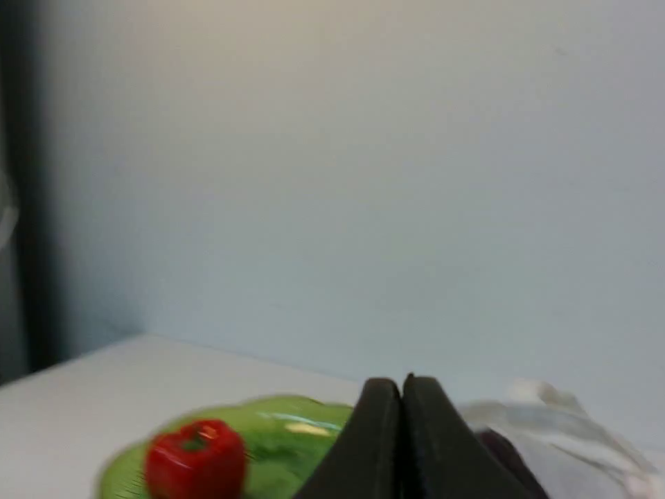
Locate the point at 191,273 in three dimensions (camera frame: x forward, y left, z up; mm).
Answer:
(789, 174, -30)

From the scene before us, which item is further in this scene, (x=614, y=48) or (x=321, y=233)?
(x=321, y=233)

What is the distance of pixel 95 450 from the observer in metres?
0.584

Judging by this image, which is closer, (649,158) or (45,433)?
(649,158)

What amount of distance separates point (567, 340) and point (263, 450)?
288mm

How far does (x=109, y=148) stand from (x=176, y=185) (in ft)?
0.378

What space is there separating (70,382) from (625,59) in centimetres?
65.0

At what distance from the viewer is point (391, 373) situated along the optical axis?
67.4 centimetres

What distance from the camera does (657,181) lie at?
49.1 cm

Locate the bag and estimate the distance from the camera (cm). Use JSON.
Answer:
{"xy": [570, 436], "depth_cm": 42.1}

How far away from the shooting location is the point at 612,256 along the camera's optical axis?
0.523m

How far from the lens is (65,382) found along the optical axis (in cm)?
72.4

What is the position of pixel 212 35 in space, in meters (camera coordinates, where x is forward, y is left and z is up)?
(0.684, 0.128, 0.229)

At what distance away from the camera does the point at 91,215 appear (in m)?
0.861

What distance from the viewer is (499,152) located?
0.551 m

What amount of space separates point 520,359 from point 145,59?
0.532 metres

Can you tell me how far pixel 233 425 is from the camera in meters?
0.563
